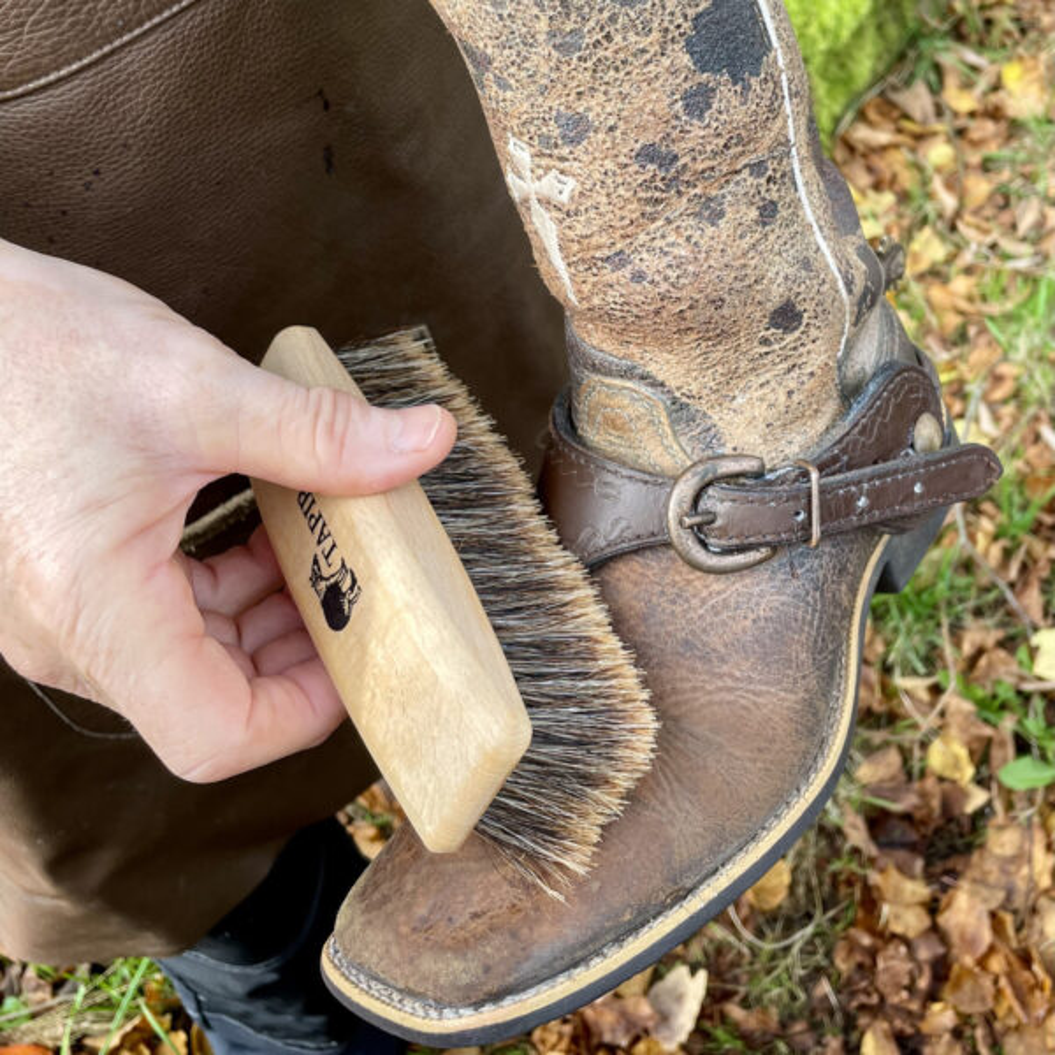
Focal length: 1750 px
What depth would a depth sensor at the camera report for the wooden brush handle at (398, 630)?
A. 53.9 centimeters B. 104.5 centimeters
-> A. 53.9 centimeters
Give me the range from the camera to the boot sole.
A. 58.2 centimeters B. 32.1 centimeters
-> A. 58.2 centimeters
The boot strap at (779, 500) — depth?
A. 39.3 centimeters B. 57.5 centimeters
-> B. 57.5 centimeters
distance from camera to the metal buckle at (697, 519)?
A. 279.3 centimeters B. 97.4 centimeters C. 57.5 centimeters D. 164.9 centimeters
-> C. 57.5 centimeters
What's the camera depth reading for the spot at pixel (783, 361)?
A. 35.2 centimeters B. 57.8 centimeters
-> B. 57.8 centimeters
Tell me how far into the scene the spot at pixel (482, 491) sits, measured from the camera.
A. 159.0 centimeters B. 257.4 centimeters C. 60.6 centimeters D. 98.2 centimeters
-> C. 60.6 centimeters
does the spot at pixel (438, 621) sit further than 20 centimeters away from the lens
A. Yes B. No
-> A. Yes
Find the distance between the spot at pixel (218, 720) and the camera.
A. 54.9 centimeters B. 26.5 centimeters C. 114.0 centimeters D. 12.8 centimeters
-> A. 54.9 centimeters
